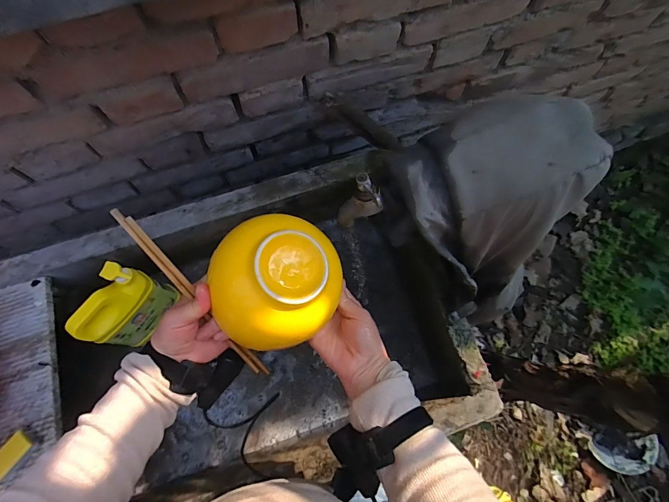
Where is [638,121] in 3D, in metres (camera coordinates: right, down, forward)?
(1.164, -0.496, 1.351)

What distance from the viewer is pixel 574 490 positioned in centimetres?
115.0

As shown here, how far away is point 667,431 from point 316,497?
1.844 ft

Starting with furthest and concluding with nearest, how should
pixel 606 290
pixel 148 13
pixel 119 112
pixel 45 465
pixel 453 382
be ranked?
pixel 606 290 > pixel 453 382 > pixel 119 112 > pixel 148 13 > pixel 45 465

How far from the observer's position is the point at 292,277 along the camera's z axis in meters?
0.343

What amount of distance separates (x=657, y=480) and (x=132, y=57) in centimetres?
178.3

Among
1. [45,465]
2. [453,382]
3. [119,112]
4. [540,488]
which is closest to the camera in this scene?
[45,465]

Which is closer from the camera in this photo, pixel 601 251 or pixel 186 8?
pixel 186 8

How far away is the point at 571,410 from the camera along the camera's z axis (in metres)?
0.753

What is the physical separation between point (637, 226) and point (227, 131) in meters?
1.578

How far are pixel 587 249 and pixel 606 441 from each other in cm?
68.5

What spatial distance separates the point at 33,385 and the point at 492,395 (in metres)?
0.759

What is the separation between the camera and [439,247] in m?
0.427

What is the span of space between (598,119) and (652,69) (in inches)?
8.58

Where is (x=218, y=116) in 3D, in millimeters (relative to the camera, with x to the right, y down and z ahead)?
(-203, -236, 620)

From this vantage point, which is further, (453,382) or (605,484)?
(605,484)

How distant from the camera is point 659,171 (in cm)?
146.5

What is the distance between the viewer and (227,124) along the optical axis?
0.640 m

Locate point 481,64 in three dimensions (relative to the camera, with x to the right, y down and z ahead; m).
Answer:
(0.304, -0.385, 0.729)

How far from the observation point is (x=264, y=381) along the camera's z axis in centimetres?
78.4

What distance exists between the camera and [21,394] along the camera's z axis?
0.579 metres

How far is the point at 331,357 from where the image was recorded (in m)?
0.418

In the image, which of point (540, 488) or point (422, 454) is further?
point (540, 488)
